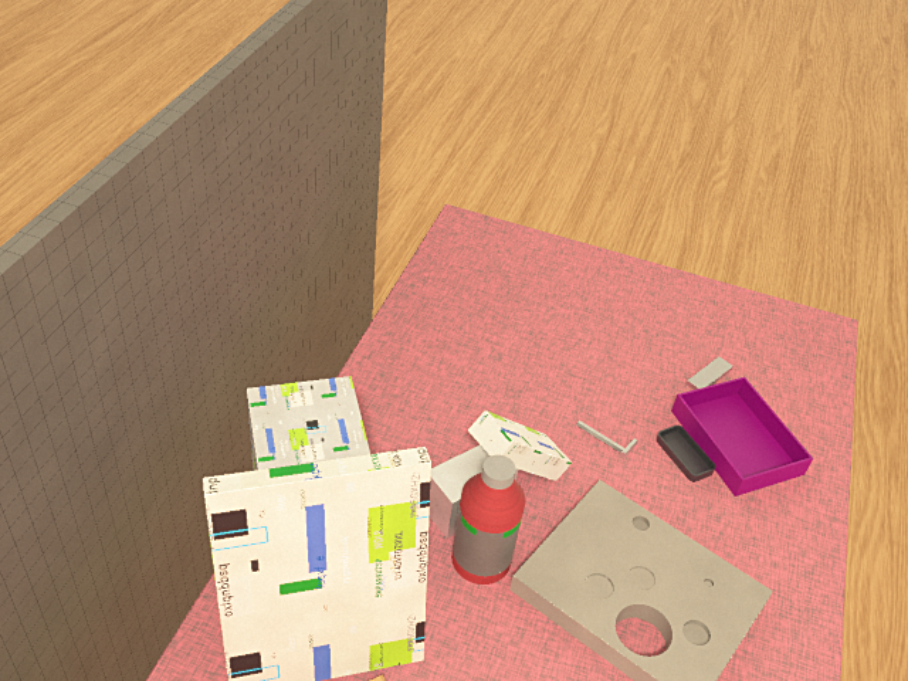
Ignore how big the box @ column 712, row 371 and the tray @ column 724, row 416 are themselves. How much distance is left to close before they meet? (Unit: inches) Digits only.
0.5
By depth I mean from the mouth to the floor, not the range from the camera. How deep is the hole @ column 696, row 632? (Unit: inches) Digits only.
0.3
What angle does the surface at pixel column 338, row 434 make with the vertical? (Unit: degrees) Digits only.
90
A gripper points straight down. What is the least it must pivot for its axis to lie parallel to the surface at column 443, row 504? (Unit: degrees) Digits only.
1
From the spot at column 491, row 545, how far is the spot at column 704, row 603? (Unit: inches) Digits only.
8.6
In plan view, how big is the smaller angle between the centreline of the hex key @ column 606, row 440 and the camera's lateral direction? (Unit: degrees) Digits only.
38
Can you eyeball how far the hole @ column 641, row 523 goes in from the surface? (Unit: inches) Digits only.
0.3
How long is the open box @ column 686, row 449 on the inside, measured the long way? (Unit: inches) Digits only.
2.7
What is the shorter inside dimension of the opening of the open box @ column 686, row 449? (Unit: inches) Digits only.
1.2
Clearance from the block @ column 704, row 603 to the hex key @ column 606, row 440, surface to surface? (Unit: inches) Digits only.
2.6
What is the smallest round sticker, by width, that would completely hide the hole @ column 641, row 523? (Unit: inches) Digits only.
0.7
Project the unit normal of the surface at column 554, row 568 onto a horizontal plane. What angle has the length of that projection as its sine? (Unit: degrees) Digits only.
0
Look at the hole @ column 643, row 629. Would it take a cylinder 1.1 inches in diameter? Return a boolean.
true
